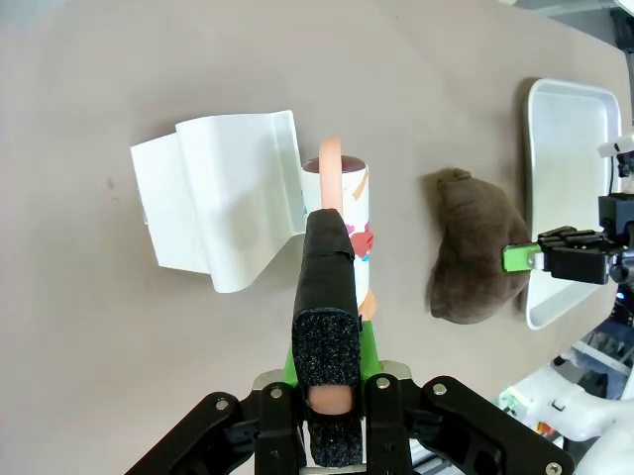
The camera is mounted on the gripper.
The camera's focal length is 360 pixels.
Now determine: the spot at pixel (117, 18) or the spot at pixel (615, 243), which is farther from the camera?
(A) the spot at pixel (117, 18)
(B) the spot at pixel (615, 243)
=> (B)
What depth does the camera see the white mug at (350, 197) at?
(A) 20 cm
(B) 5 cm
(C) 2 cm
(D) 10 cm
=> (A)
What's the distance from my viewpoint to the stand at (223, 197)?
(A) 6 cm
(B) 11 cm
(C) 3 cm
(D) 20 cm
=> (D)
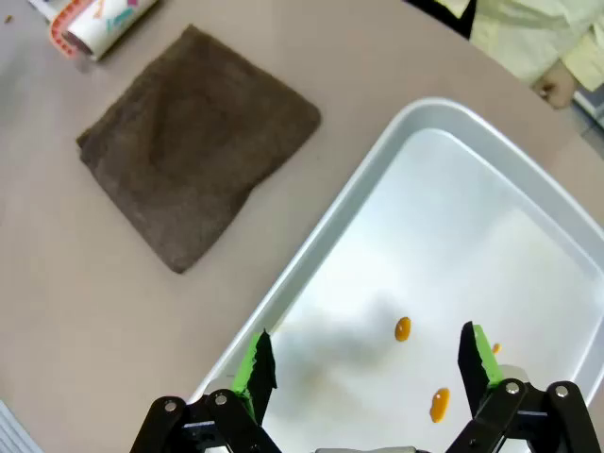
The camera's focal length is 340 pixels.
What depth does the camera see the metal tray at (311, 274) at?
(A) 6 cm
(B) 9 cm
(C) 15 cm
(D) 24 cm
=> (D)
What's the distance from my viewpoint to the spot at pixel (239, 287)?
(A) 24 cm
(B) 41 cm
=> (A)
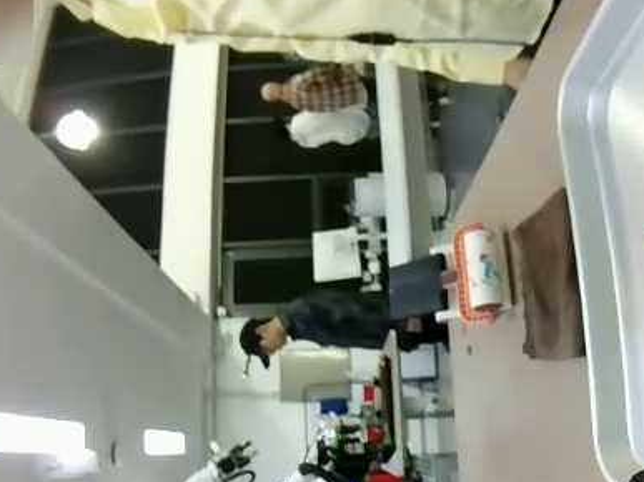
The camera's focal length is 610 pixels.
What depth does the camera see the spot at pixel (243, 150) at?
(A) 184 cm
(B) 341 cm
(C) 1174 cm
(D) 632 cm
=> (D)
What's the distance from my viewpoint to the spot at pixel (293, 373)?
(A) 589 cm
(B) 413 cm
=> (A)
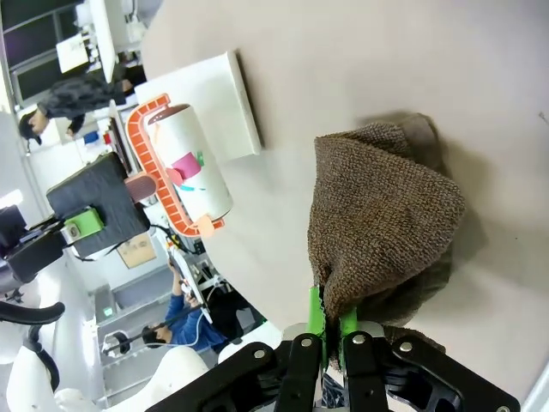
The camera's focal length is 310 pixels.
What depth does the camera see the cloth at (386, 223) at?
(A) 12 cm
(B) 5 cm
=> (A)
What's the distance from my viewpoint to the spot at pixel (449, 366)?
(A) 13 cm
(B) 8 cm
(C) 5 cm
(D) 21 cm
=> (B)
